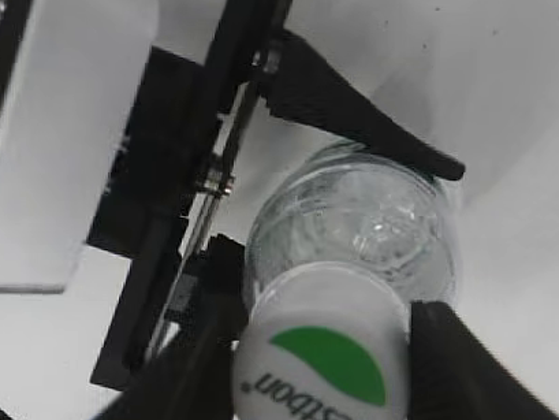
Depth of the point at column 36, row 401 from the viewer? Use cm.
33.1 cm
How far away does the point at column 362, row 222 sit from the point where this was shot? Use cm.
16.9 cm
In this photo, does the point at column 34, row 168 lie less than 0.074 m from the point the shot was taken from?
no
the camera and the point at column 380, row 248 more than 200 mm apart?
no
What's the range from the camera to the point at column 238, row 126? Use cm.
20.6 cm
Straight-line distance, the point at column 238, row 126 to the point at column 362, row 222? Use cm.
5.8 cm
